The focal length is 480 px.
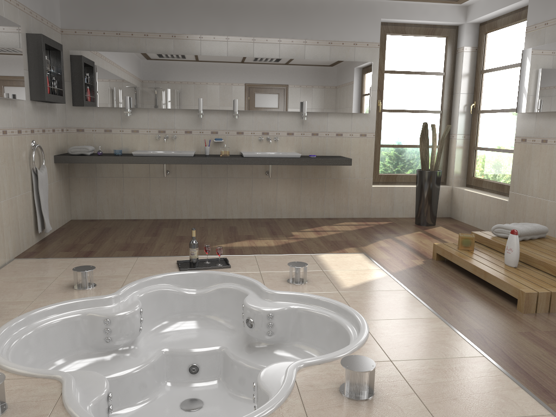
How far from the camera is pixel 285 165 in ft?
19.3

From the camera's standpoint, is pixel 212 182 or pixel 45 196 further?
pixel 212 182

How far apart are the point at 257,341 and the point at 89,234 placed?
8.13 ft

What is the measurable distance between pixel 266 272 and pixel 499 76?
12.2ft

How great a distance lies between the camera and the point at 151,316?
137 inches

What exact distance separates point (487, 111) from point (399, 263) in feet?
8.97

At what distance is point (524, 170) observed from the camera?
188 inches

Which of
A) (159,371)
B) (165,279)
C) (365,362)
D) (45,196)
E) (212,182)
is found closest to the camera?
(365,362)

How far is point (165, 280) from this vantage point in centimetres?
359

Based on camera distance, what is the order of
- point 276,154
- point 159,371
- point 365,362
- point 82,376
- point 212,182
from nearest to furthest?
point 365,362 < point 82,376 < point 159,371 < point 276,154 < point 212,182

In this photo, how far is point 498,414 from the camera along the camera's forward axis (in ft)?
6.36

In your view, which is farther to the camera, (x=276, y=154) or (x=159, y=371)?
(x=276, y=154)

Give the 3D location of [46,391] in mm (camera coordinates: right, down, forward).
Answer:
(-982, 775, 2042)

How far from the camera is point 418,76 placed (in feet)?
20.0

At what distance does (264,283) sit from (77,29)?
3.76m

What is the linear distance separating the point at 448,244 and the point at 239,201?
260 centimetres

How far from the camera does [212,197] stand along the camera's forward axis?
582cm

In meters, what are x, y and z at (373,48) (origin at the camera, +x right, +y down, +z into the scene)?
(1.14, -1.92, 5.77)

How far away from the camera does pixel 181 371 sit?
3.30 meters

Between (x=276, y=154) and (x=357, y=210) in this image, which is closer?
(x=276, y=154)

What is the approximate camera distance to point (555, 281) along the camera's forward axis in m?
3.22

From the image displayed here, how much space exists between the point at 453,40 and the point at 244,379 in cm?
497

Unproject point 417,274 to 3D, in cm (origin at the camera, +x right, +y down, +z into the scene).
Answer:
(109, 52, 378)
